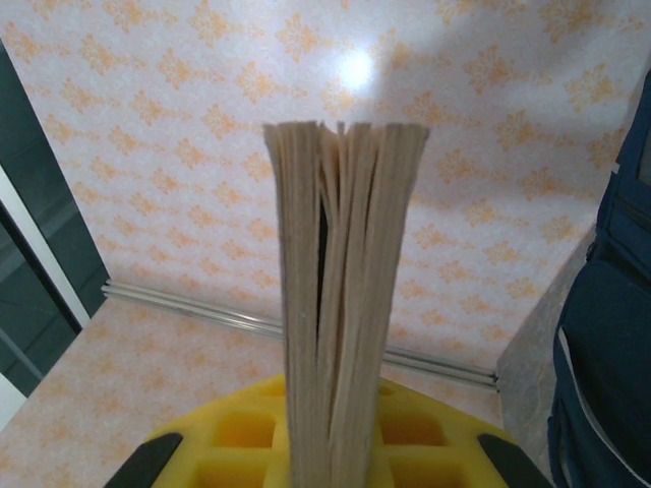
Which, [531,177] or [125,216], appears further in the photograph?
[125,216]

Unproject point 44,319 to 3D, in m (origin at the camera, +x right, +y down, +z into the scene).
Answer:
(-2.013, 0.558, 2.775)

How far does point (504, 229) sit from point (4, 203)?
230.5 centimetres

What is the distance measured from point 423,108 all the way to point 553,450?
0.449m

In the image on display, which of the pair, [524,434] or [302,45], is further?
[524,434]

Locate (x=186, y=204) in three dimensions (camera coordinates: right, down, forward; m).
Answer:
(-0.275, -0.069, 0.762)

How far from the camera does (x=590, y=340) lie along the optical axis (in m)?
0.399

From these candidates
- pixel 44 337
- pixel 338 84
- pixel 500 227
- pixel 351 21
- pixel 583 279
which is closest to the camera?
pixel 583 279

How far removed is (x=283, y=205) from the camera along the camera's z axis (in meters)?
0.056

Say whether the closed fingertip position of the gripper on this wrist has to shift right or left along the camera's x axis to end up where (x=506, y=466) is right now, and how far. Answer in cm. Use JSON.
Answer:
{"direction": "right", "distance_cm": 2.5}

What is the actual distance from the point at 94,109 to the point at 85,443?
61.7 cm

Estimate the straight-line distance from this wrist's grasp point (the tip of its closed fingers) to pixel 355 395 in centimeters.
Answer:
4.0

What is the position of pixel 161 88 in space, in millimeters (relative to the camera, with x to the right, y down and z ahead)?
(-260, -234, 609)

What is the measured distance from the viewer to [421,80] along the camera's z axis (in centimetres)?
51.7

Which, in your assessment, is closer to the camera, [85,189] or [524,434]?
[524,434]

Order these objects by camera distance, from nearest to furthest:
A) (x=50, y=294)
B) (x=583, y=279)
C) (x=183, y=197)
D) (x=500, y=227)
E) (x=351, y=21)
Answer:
(x=583, y=279), (x=351, y=21), (x=500, y=227), (x=183, y=197), (x=50, y=294)

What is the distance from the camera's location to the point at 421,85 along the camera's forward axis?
52.2 centimetres

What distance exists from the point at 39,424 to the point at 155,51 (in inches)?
28.76

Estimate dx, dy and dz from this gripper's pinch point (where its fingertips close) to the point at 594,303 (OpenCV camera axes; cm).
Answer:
(26.7, 2.8, 30.4)

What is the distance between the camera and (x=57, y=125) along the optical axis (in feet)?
2.301

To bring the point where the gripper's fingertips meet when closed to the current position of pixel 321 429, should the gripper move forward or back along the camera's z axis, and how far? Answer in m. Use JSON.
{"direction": "back", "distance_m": 0.036}

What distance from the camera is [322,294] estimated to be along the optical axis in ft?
0.185

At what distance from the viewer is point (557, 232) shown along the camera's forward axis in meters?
0.619

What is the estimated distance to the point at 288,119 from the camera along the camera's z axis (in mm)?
596

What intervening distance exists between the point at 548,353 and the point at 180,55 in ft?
2.374

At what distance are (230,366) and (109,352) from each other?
0.274 meters

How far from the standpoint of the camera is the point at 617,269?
371 mm
